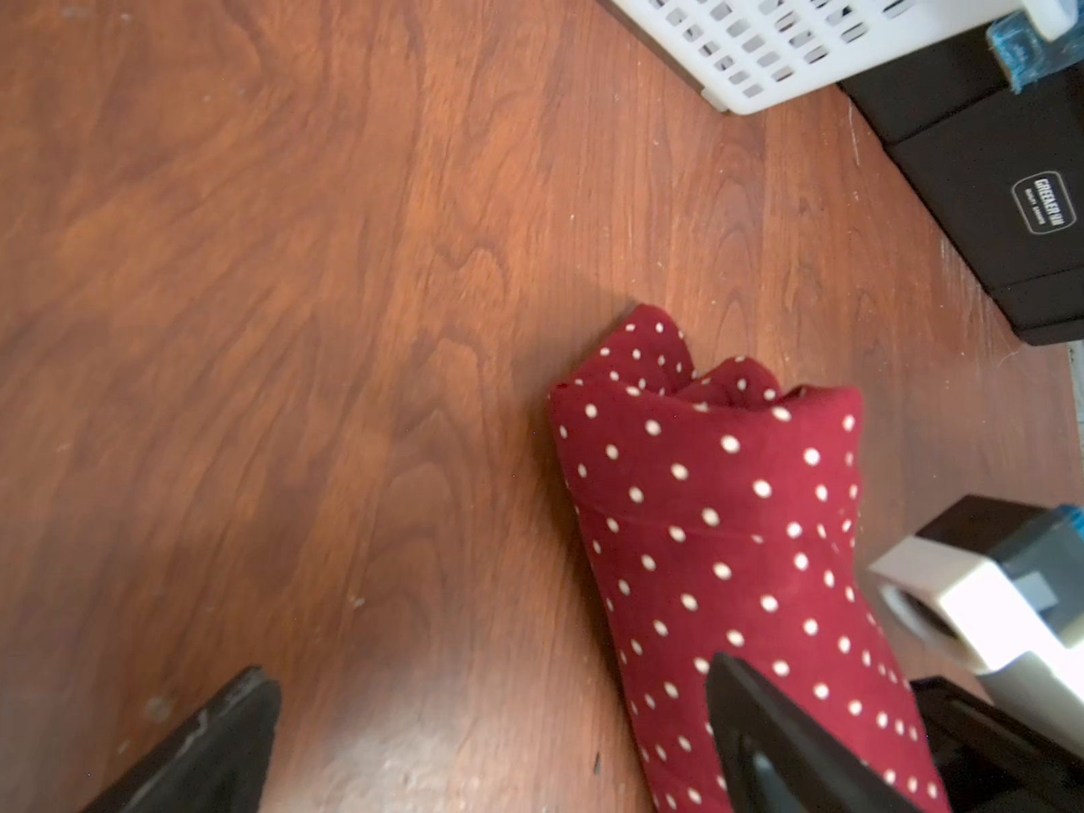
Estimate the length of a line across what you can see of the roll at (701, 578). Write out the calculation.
Actual span: about 7.3 cm
Opposite edges: (599, 601), (854, 545)
Apparent span = sqrt((854 - 599)^2 + (601 - 545)^2) = 261 px
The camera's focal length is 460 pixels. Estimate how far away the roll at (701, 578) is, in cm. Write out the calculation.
Depth = focal length * actual span / apparent span = 460 * 7.3 / 261 = 12.9 cm
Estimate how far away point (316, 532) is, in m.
0.117
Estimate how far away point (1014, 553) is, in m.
0.149
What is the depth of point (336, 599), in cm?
11.7
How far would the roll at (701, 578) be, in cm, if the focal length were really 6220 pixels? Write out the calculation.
Depth = focal length * actual span / apparent span = 6220 * 7.3 / 261 = 174.0 cm
